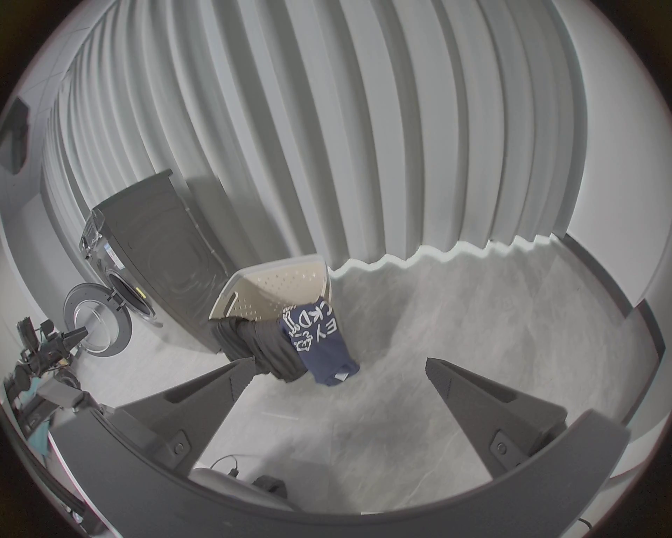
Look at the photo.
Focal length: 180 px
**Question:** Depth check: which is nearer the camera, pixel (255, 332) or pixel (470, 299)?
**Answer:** Pixel (255, 332).

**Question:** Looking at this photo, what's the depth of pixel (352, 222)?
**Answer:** 35.3 inches.

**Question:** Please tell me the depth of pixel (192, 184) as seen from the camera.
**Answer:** 29.2 inches.

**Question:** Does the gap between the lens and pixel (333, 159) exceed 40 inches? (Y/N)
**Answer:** N.

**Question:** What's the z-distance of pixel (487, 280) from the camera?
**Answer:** 29.9 inches.

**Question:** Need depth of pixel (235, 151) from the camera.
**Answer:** 27.8 inches.

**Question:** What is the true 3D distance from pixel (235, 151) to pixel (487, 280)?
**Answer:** 54.8 inches.

